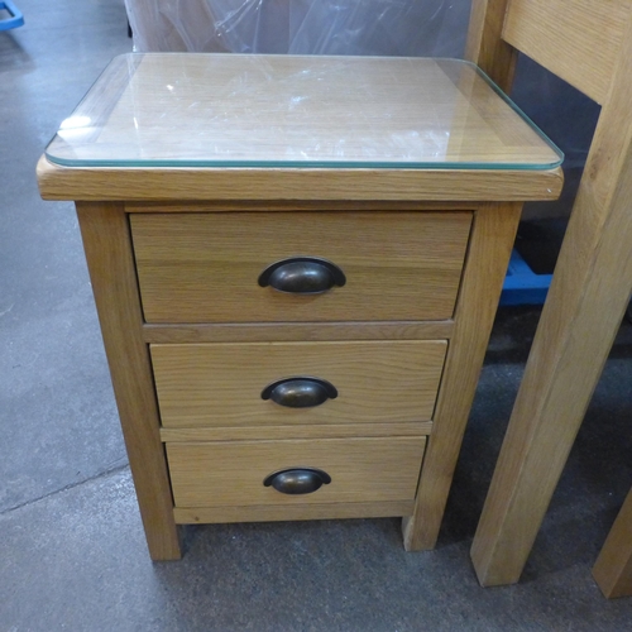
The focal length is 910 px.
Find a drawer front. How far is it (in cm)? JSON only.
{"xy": [262, 240], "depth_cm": 87.2}
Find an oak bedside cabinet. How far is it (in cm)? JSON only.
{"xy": [296, 273], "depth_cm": 88.6}
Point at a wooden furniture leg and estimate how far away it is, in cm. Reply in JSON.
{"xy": [130, 367], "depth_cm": 95.0}
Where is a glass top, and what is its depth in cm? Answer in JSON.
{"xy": [300, 114], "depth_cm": 92.0}
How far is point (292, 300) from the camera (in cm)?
91.3
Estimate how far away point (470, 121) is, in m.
0.92
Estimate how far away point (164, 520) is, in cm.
110.9
